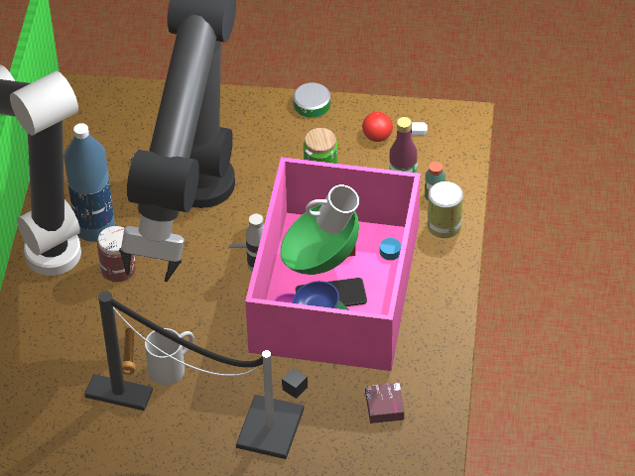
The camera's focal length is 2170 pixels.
Question: Is the cap located at (390, 249) less than 10 meters away from where the picture was taken?
(1) Yes
(2) No
Answer: (1) Yes

Question: Could you tell me how far apart the cap located at (390, 249) and the can located at (312, 100) really are?
(1) 0.5 meters
(2) 1.0 meters
Answer: (1) 0.5 meters

Question: Estimate the real-world distance between the block located at (294, 383) and point (66, 97).
(1) 0.2 meters
(2) 0.4 meters
(3) 0.7 meters
Answer: (3) 0.7 meters

Question: How far off is the can located at (312, 100) from whoever took this picture?
(1) 4.9 meters
(2) 10.8 meters
Answer: (1) 4.9 meters

Question: Give me the direct distance from the jar located at (113, 255) to point (387, 120).
(1) 2.6 meters
(2) 0.7 meters
(3) 1.1 meters
(4) 1.7 meters
Answer: (2) 0.7 meters

